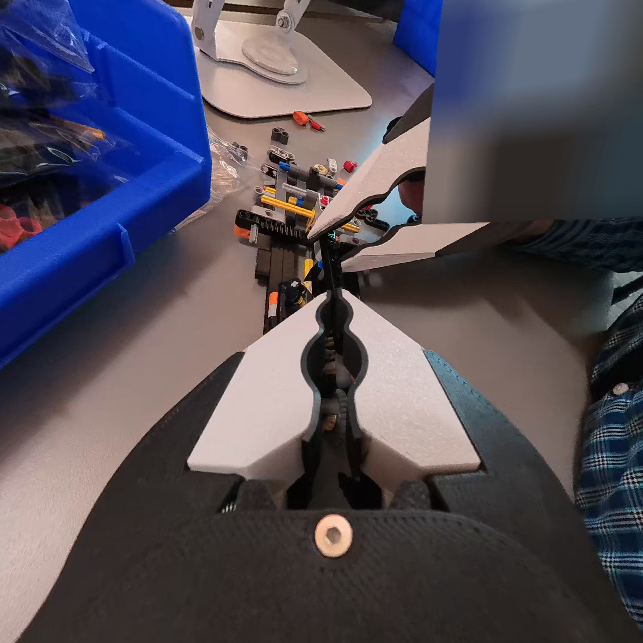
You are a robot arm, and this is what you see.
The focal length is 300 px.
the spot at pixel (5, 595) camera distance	10.6 cm
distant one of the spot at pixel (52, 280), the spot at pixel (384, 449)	the spot at pixel (52, 280)
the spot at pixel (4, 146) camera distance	12.2 cm
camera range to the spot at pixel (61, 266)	11.8 cm
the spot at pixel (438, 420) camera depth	7.1 cm
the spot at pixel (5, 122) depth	12.5 cm
